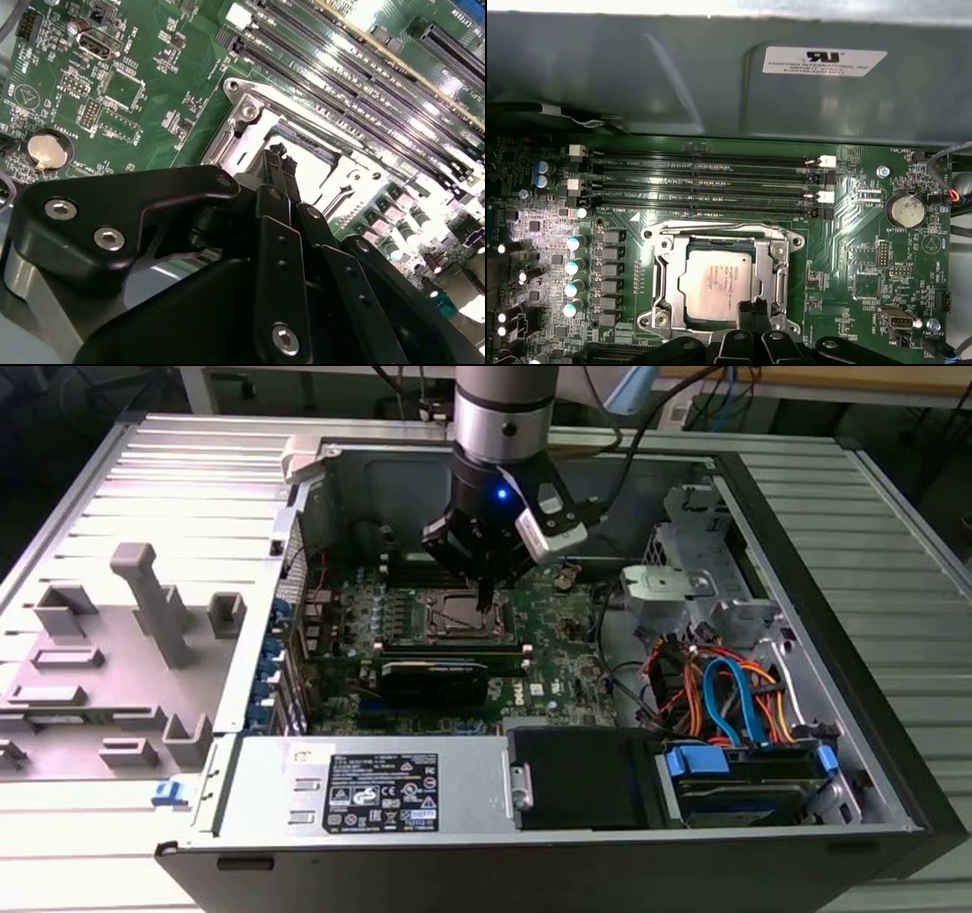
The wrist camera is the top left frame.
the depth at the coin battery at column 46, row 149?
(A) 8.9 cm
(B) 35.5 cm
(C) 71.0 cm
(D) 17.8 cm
(D)

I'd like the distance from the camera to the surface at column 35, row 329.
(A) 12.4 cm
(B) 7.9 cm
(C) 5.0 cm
(B)

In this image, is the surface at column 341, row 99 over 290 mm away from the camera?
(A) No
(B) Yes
(A)

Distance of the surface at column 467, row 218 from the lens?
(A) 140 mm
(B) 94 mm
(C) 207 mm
(C)

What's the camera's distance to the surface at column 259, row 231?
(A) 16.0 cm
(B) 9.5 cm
(B)

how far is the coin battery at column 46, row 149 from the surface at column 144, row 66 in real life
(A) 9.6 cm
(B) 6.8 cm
(B)

